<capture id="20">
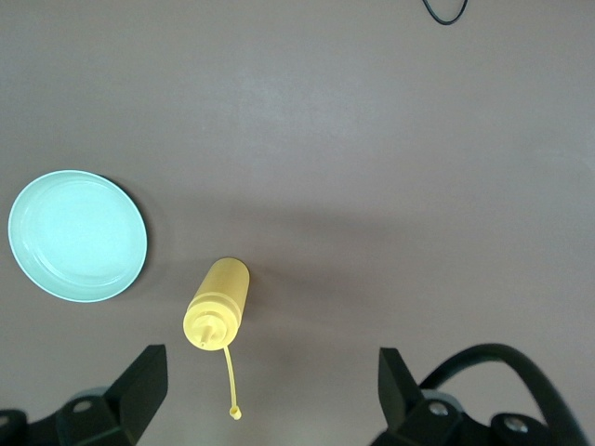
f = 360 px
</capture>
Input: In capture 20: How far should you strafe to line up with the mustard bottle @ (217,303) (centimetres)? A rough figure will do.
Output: left 8 centimeters
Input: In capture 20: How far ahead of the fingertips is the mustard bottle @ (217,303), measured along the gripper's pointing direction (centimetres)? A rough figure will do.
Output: 24 centimeters
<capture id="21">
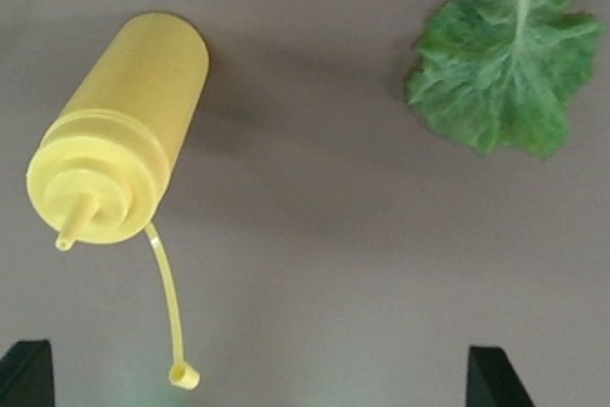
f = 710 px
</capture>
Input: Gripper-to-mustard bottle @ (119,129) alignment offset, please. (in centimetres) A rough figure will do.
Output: left 8 centimeters and up 3 centimeters
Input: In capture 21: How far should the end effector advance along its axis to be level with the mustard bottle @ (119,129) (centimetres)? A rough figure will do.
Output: 17 centimeters
